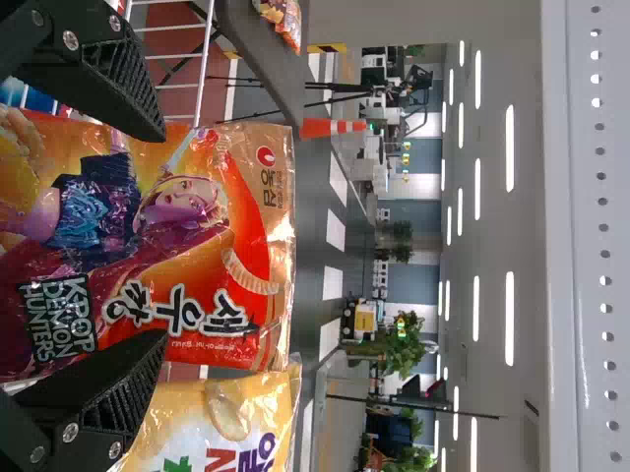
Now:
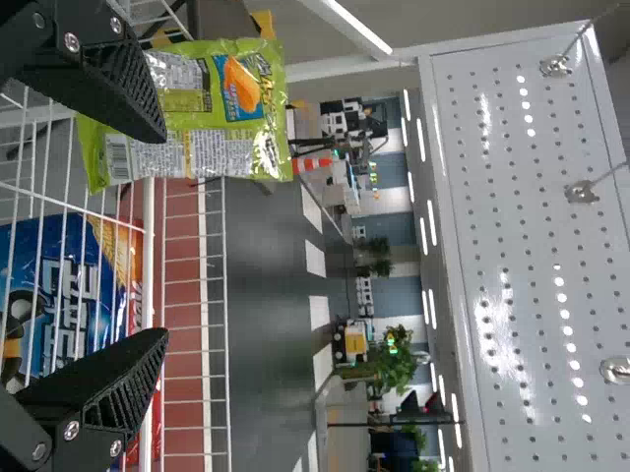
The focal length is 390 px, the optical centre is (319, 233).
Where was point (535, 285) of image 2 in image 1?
out of view
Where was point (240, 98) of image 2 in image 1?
out of view
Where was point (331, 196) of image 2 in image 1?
[360, 170]
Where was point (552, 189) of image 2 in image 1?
out of view
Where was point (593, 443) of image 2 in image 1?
out of view
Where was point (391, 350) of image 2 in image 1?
[399, 334]
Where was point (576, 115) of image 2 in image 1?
out of view
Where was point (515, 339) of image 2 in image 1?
out of view
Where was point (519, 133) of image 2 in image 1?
out of view
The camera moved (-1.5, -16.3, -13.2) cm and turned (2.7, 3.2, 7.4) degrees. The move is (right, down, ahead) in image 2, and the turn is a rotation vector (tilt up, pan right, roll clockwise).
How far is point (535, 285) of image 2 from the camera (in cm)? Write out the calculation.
Same point in image 1: out of view, so can't triangulate
Depth ≈ 39.1 cm
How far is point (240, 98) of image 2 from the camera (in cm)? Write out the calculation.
Same point in image 1: out of view, so can't triangulate
Depth ≈ 42.2 cm
